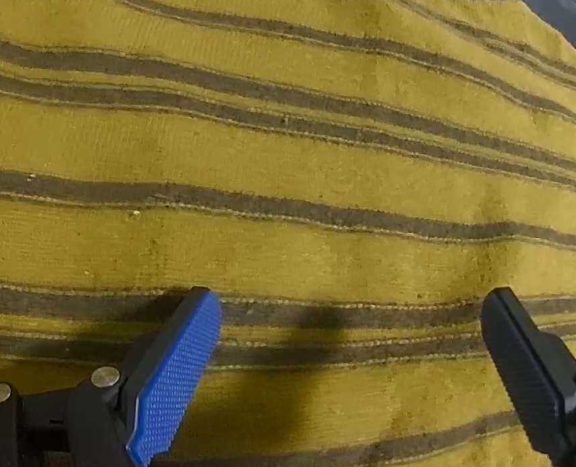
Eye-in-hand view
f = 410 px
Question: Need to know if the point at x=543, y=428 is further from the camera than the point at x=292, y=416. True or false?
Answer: False.

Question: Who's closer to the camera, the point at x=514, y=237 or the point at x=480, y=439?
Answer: It's the point at x=480, y=439.

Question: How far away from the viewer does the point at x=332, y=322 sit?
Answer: Looks like 15.6cm.

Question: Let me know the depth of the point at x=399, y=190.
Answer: It's roughly 17.9cm from the lens.

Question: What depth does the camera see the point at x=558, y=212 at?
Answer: Roughly 20.6cm.

